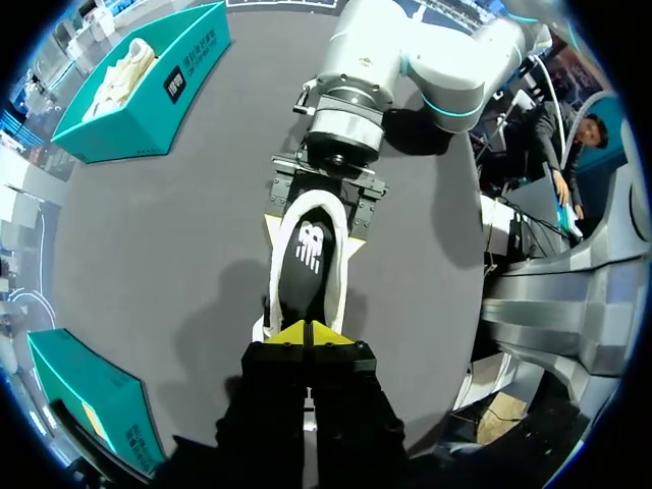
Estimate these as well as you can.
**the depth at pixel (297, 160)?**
The depth is 226 mm.

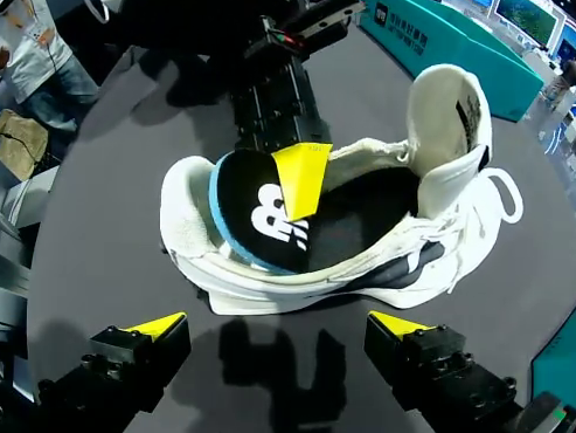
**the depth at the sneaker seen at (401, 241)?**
The depth is 102 mm.

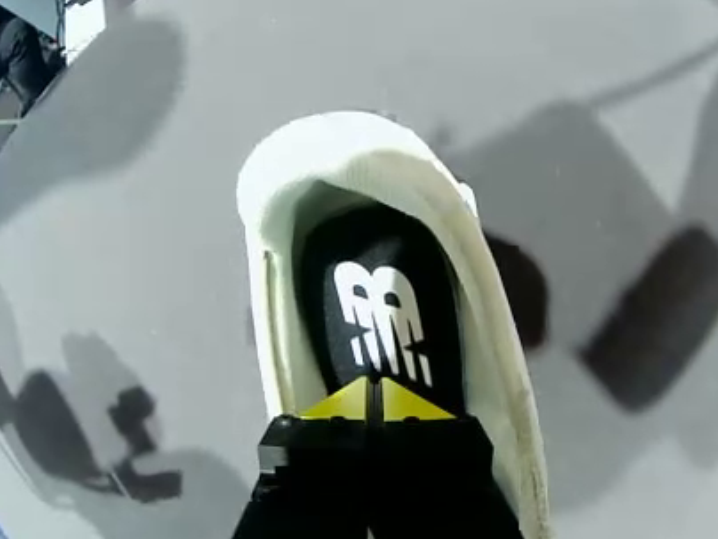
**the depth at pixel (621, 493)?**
The depth is 171 mm.

